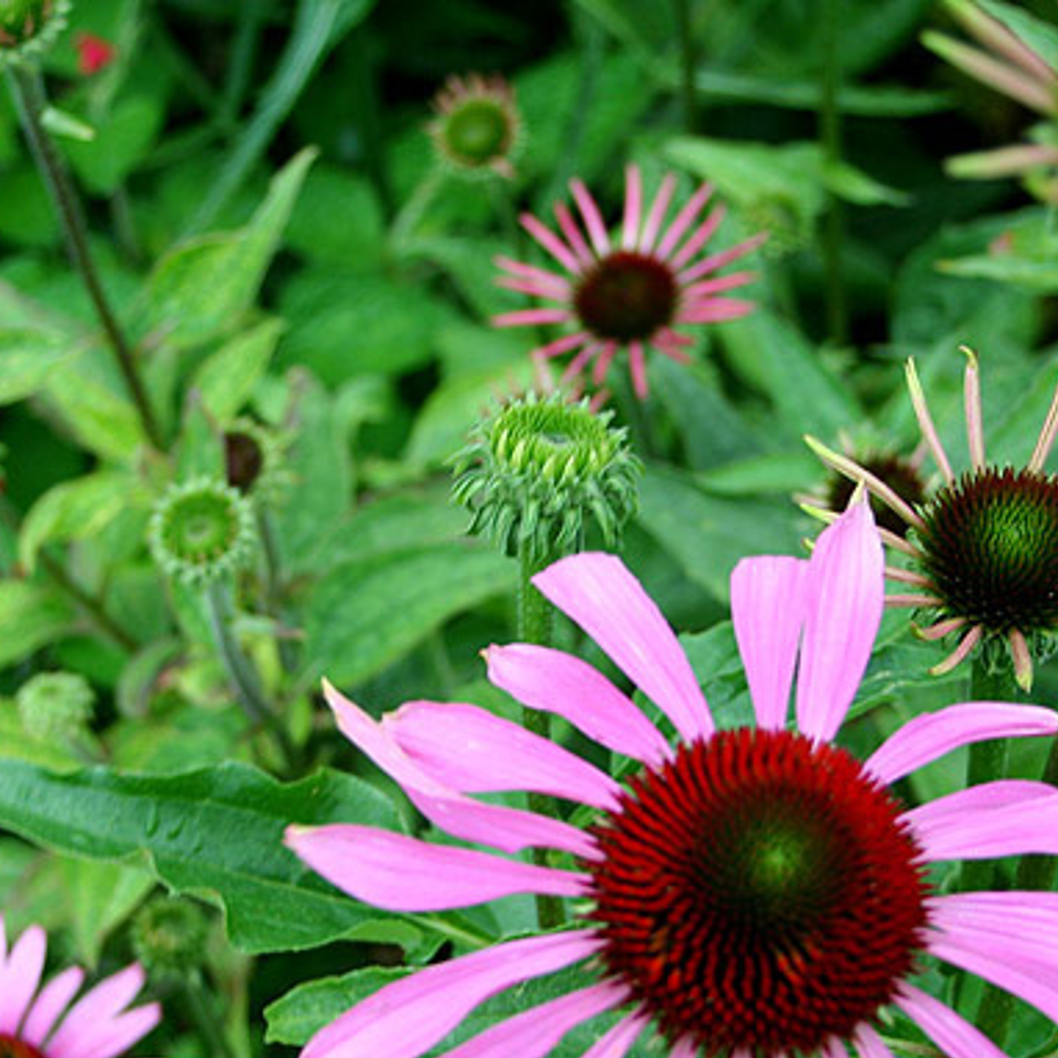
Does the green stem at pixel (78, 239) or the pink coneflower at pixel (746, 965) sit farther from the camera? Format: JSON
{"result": "green stem"}
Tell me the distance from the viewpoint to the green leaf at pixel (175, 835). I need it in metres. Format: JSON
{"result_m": 0.364}
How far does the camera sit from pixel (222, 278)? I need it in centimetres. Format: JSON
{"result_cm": 51.8}
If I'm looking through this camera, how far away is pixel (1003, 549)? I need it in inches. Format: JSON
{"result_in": 13.4}
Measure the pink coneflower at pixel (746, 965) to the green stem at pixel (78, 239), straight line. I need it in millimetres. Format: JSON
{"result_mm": 244}
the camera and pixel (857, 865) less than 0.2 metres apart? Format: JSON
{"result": false}
